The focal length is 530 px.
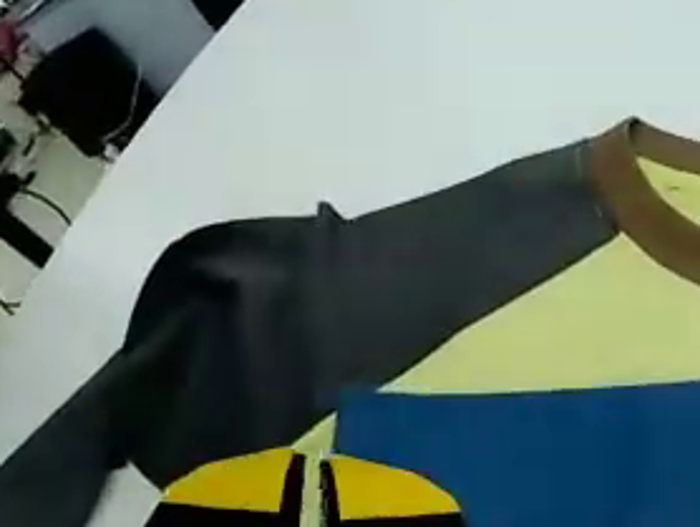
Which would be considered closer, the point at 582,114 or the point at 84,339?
the point at 582,114

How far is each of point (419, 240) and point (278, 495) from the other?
140 mm

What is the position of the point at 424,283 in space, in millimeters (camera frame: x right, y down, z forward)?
(28, 8, 200)

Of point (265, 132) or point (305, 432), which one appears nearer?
point (305, 432)

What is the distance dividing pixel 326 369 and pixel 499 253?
77mm

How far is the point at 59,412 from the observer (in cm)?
25.1

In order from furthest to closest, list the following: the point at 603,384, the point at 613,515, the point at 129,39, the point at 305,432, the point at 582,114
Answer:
the point at 129,39 > the point at 582,114 > the point at 305,432 > the point at 603,384 > the point at 613,515

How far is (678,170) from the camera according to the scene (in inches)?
6.77

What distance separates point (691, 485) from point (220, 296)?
19.5cm

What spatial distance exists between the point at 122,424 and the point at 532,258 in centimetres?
19.1

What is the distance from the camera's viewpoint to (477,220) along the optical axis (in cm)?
20.6

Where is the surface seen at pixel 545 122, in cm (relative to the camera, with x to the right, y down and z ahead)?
(8.8, -6.1, 22.0)

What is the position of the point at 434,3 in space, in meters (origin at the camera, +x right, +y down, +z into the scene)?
(0.059, -0.169, 0.318)

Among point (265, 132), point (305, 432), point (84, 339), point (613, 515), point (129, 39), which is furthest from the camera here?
point (129, 39)

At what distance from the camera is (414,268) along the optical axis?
20.6 cm

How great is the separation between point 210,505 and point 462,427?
99mm

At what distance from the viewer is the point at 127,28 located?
1848 millimetres

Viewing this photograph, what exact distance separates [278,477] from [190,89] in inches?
15.36

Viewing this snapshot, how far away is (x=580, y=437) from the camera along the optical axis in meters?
0.143

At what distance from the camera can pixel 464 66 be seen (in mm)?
267

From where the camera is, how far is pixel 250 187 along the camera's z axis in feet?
0.957

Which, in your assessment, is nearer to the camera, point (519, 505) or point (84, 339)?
point (519, 505)

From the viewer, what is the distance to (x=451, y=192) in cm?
22.0
